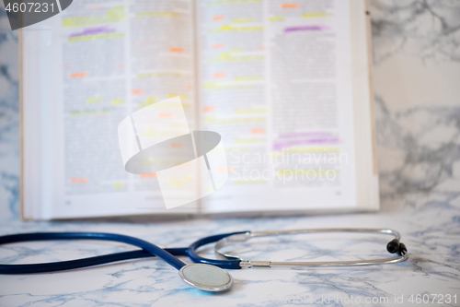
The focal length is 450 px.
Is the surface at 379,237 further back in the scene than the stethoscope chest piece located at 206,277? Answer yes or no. yes
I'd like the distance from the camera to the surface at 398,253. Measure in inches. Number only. 14.7
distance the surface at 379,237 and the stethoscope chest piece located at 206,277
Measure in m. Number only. 0.189
